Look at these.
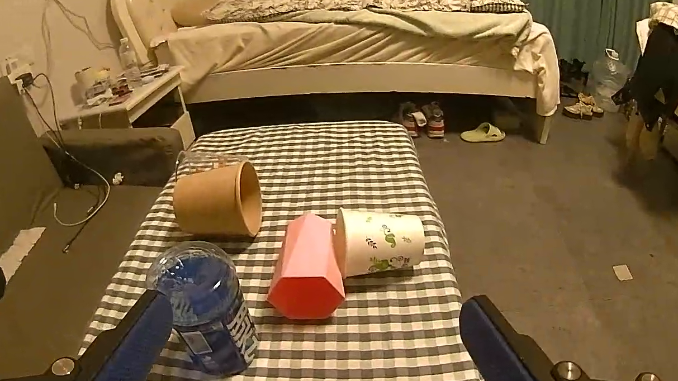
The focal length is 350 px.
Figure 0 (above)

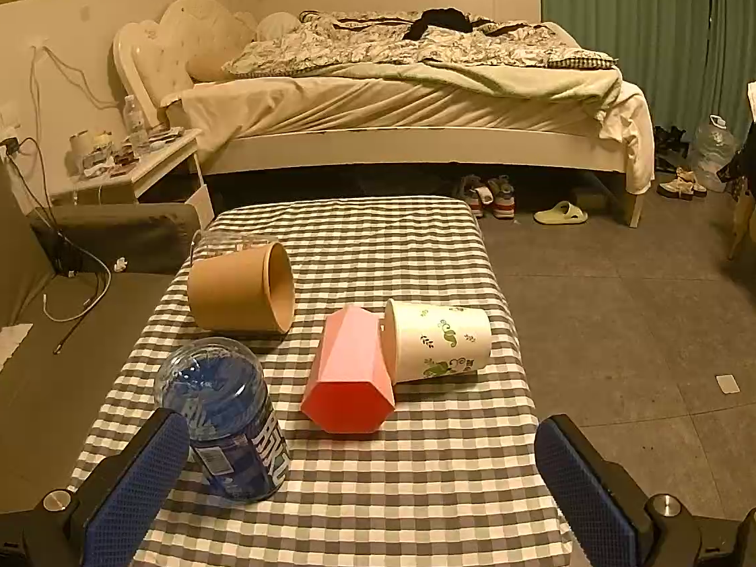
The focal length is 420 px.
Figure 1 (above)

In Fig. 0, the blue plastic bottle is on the left.
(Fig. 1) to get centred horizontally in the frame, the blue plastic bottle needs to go right.
